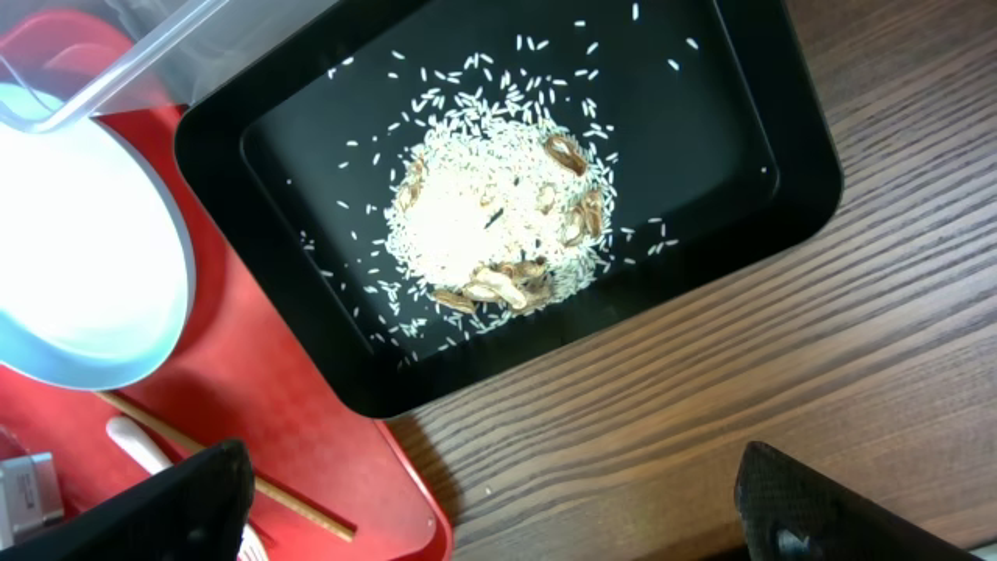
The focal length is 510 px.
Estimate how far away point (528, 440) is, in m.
0.326
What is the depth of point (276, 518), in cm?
37.1
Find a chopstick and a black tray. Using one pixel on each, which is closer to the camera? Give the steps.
Chopstick: at (112, 398), depth: about 34.5 cm
Black tray: at (728, 169), depth: about 25.3 cm
Comparison: 25.3 < 34.5
Closer: black tray
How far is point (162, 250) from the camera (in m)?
0.301
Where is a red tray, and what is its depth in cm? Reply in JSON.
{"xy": [240, 388], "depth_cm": 33.4}
